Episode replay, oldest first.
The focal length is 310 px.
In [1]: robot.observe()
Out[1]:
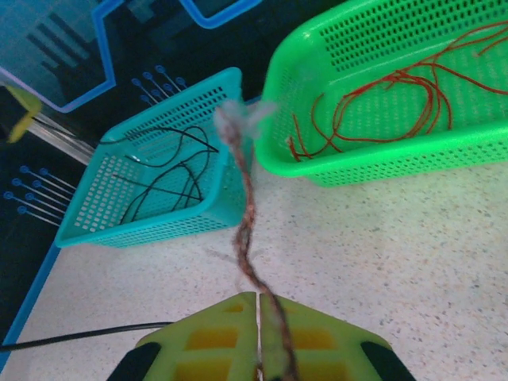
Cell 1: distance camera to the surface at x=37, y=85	691 mm
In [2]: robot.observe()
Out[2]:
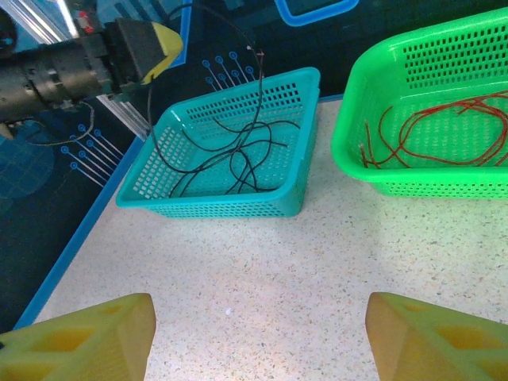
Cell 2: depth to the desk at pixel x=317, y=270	414 mm
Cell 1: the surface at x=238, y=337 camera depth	67 mm
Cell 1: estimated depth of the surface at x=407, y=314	284 mm
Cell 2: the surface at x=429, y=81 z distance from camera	477 mm
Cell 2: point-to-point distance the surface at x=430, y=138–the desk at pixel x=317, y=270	251 mm
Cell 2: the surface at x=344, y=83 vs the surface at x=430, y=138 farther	the surface at x=344, y=83
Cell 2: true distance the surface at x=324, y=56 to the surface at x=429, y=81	183 mm
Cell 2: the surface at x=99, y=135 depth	832 mm
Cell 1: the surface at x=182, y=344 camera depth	64 mm
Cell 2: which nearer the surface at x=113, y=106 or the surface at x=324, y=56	the surface at x=324, y=56
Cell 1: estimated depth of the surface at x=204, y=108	543 mm
